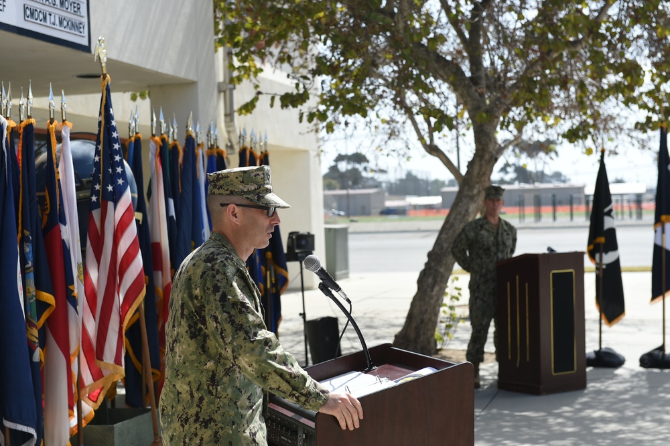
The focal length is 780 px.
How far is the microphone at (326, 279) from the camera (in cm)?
327.3
